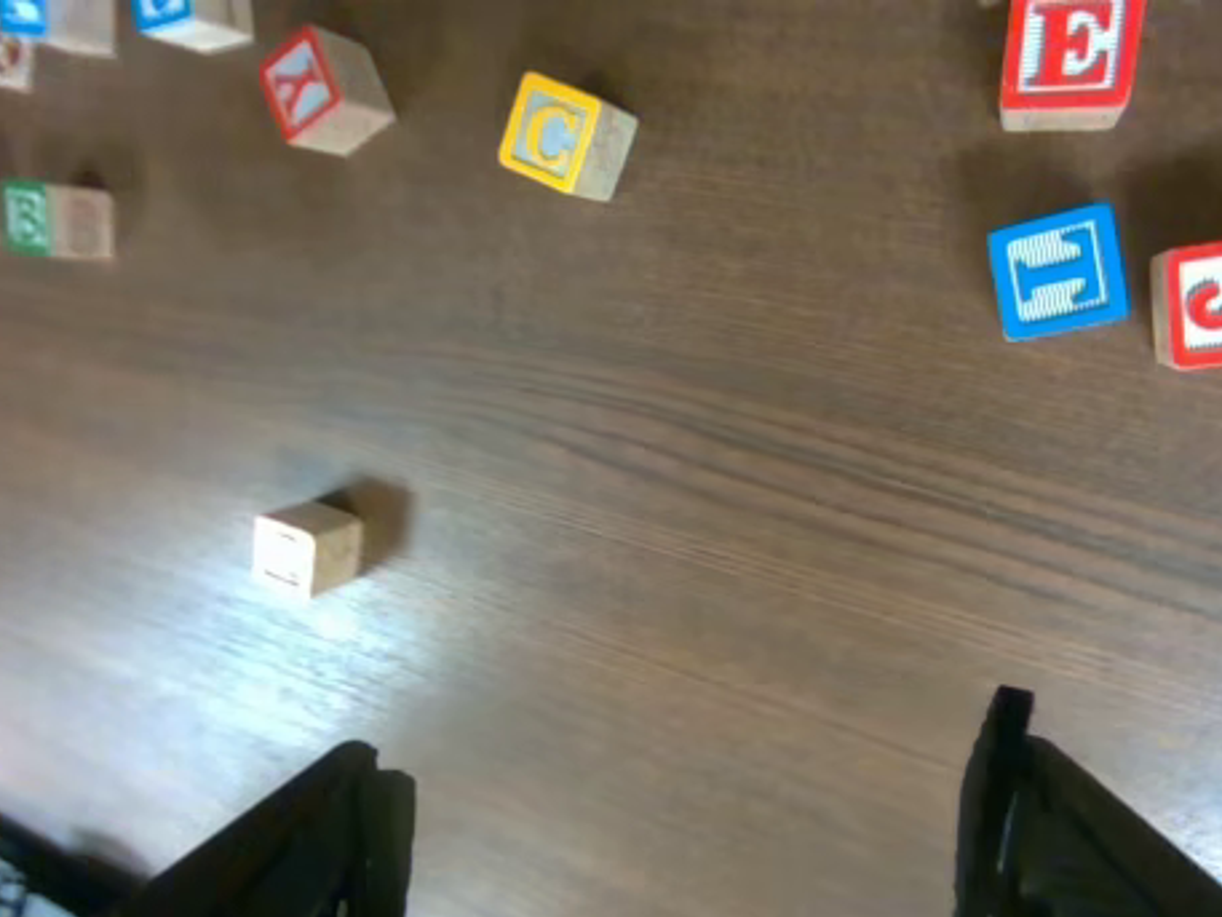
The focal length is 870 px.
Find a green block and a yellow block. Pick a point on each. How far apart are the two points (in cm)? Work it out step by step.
Green block: at (22, 191), depth ≈ 37.9 cm
Yellow block: at (552, 121), depth ≈ 27.6 cm
Difference in the image plane ≈ 24.5 cm
Depth difference = 37.9 - 27.6 = 10.3 cm
Distance = √(difference in the image plane² + depth difference²) = √(24.5² + 10.3²) = 26.6 cm
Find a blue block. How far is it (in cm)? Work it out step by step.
Pixel: (1057, 266)
Opposite edges: (1047, 217), (1070, 329)
Apparent span = √((1070 - 1047)² + (329 - 217)²) = 114 px
Actual span ≈ 3.0 cm
Distance = focal length · actual span / apparent span = 870 · 3.0 / 114 = 22.9 cm
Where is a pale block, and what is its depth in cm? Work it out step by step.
Pixel: (308, 536)
Opposite edges: (255, 550), (359, 550)
Apparent span = 359 - 255 = 104 px
Actual span ≈ 4.2 cm
Distance = focal length · actual span / apparent span = 870 · 4.2 / 104 = 35.1 cm
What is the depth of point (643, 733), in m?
0.343
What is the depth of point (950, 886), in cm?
30.4
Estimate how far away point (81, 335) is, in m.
0.427
